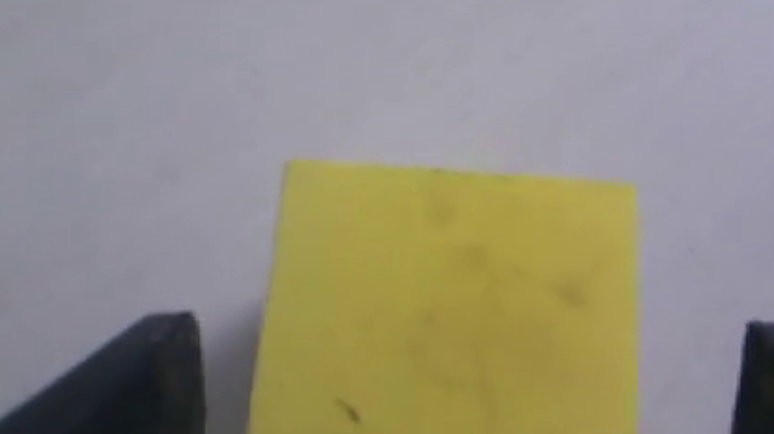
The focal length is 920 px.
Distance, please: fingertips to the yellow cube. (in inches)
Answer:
0.9 inches
